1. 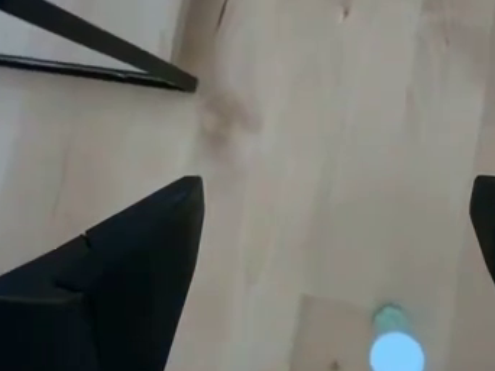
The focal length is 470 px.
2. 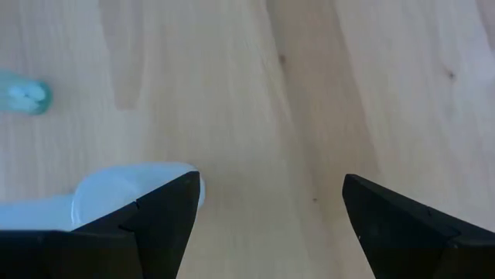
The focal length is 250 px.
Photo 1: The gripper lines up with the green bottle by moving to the right.
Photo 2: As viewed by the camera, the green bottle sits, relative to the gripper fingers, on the left.
